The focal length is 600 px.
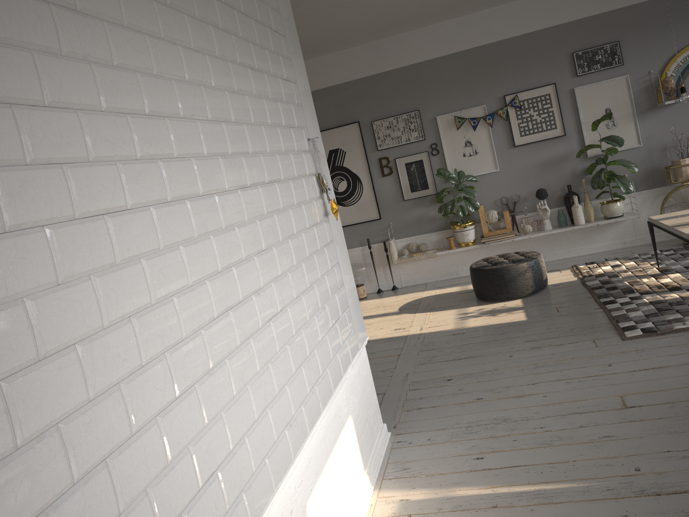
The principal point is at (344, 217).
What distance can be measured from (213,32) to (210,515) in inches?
61.5

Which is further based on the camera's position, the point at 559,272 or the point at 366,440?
the point at 559,272

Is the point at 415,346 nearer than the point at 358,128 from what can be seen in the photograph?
Yes

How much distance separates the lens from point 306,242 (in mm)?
2674

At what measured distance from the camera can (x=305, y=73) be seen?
3.26 meters

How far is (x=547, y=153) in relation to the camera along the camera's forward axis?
6.87 m

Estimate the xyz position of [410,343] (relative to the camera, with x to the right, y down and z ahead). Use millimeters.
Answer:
(558, 1070, 5061)

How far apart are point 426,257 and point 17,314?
6184 mm

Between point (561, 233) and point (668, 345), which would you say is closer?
point (668, 345)

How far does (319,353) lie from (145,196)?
1.27m

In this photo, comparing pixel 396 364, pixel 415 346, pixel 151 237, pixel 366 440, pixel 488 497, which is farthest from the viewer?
pixel 415 346

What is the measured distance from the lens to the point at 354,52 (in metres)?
7.22

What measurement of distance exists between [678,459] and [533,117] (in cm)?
485

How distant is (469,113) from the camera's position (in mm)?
6994

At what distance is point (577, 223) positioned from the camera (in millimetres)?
6615

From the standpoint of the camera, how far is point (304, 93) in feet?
10.4

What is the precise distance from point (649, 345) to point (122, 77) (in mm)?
3659

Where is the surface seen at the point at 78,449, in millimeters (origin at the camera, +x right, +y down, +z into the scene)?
(-500, 435, 1118)

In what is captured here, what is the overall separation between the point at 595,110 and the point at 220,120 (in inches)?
225

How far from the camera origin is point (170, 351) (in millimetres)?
1485

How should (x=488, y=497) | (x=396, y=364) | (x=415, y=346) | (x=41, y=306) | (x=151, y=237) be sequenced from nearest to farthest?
(x=41, y=306) → (x=151, y=237) → (x=488, y=497) → (x=396, y=364) → (x=415, y=346)

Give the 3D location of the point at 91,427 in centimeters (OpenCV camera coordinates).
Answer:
(-49, 41, 116)

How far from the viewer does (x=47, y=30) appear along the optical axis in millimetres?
1276
